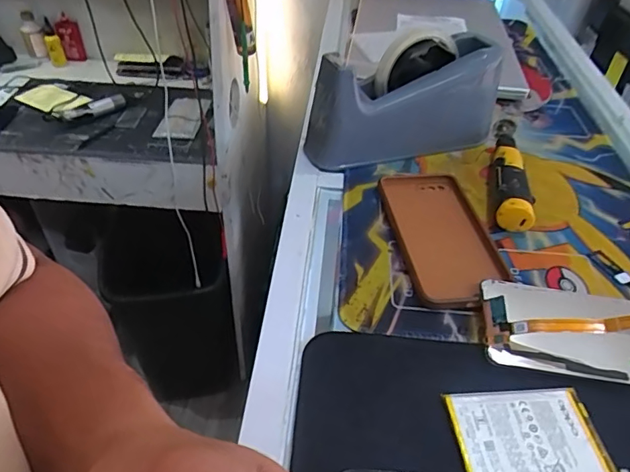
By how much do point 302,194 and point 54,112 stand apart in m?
0.823

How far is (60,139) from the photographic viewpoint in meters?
1.024

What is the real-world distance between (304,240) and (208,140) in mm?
625

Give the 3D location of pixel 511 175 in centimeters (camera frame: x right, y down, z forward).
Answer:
(17.8, -5.4, 45.0)

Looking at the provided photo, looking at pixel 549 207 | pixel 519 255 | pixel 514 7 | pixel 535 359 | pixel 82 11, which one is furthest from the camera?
pixel 82 11

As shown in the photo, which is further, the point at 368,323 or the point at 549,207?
the point at 549,207

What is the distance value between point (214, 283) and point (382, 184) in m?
0.779

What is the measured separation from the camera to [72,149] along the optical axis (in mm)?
992

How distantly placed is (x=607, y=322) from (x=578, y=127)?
0.330m

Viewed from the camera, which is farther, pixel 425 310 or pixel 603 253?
pixel 603 253

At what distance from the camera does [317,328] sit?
355 millimetres

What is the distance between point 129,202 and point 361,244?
760mm

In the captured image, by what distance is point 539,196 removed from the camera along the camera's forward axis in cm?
47.8

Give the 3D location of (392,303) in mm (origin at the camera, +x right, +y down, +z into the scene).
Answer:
(58, 50, 371)

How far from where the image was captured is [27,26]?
3.972 feet

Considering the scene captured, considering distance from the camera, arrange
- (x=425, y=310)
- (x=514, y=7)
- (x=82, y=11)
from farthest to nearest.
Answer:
1. (x=82, y=11)
2. (x=514, y=7)
3. (x=425, y=310)

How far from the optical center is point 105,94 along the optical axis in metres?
1.126

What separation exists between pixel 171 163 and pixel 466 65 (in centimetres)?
66.2

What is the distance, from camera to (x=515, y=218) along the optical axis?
421mm

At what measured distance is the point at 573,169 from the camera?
1.678 ft

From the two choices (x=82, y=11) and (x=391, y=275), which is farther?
(x=82, y=11)

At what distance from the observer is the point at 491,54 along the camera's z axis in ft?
1.586

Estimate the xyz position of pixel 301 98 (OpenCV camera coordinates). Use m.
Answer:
(-0.038, -0.383, 1.387)
